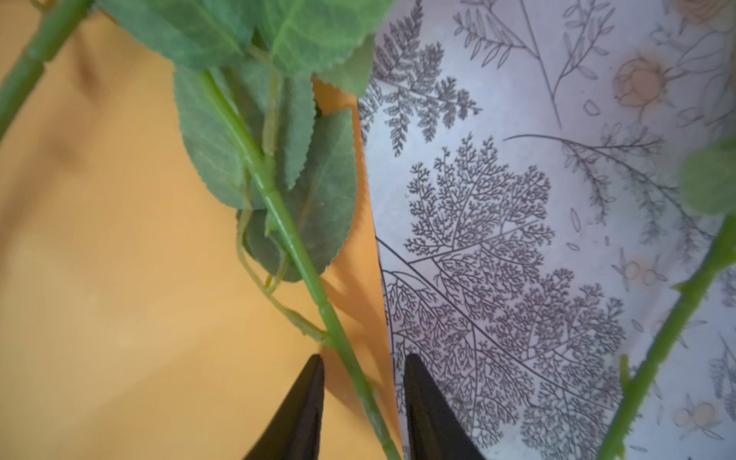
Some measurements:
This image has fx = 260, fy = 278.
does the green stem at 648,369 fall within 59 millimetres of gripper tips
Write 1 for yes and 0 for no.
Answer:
0
